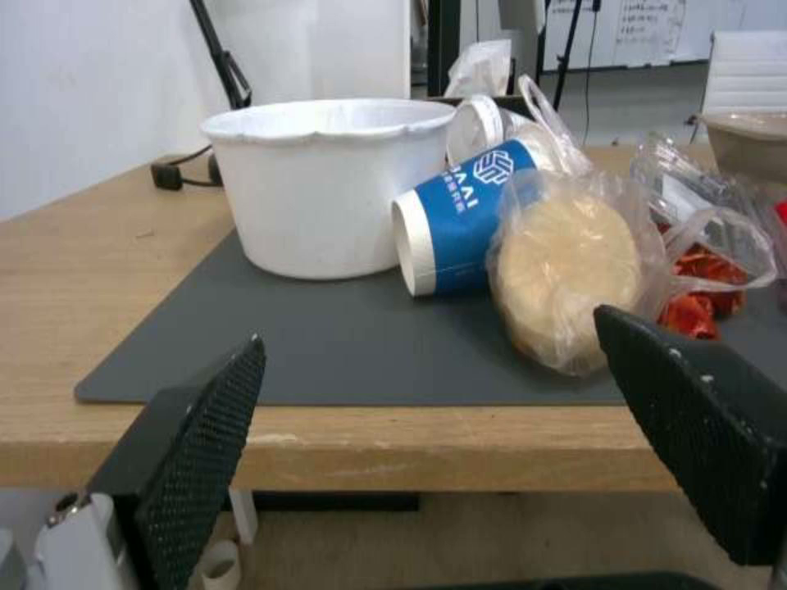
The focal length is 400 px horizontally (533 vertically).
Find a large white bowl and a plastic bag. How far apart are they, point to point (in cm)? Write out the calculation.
Large white bowl: at (316, 170), depth ≈ 28.3 cm
Plastic bag: at (479, 70), depth ≈ 68.8 cm
Gap across the image ≈ 30.5 cm
Depth gap = 68.8 - 28.3 = 40.5 cm
Straight-line distance = sqrt(gap across the image^2 + depth gap^2) = sqrt(30.5^2 + 40.5^2) = 50.7 cm
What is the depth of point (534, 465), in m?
0.192
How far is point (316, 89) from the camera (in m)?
0.733
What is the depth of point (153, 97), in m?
0.760
